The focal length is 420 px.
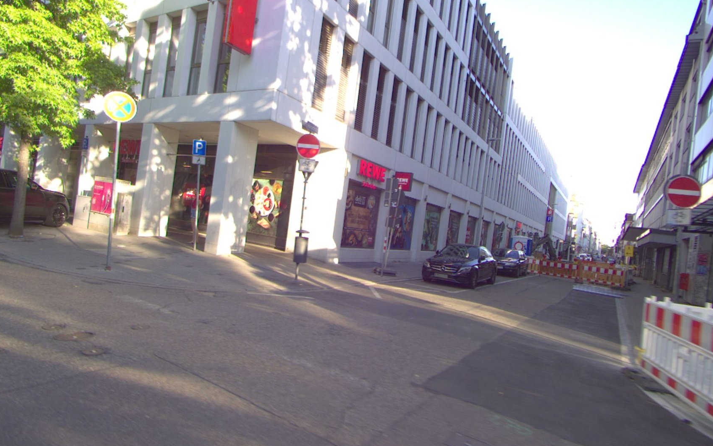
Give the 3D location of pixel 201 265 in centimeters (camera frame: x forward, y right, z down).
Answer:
(1037, -388, 101)

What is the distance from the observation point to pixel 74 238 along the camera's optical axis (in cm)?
1228

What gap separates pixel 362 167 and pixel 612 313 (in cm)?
937

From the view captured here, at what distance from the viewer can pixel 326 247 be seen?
564 inches

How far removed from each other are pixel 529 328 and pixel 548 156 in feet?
176

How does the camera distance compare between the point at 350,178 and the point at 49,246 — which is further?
the point at 350,178

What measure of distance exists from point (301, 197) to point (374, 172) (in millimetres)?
3199

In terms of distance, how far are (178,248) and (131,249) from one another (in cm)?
154

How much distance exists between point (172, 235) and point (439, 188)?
1362 cm

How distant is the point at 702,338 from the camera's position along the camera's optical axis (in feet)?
15.0

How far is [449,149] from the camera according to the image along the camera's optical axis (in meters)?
23.6

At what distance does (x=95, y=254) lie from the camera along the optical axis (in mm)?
9992

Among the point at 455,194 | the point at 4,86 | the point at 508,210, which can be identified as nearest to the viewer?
the point at 4,86

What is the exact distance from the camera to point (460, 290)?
13.4 meters

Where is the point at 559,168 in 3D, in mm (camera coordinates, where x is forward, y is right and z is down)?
(67740, 32873, -8412)

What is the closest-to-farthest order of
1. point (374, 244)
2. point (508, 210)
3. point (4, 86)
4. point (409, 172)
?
point (4, 86), point (374, 244), point (409, 172), point (508, 210)

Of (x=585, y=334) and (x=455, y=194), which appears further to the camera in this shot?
(x=455, y=194)

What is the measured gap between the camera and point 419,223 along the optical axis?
68.7ft

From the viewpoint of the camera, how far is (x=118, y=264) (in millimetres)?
9183

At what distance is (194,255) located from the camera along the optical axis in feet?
38.4

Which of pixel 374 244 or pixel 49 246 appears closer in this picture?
pixel 49 246

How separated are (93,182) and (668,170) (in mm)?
38364

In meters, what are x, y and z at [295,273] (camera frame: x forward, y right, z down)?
(11.33, -1.65, 1.33)
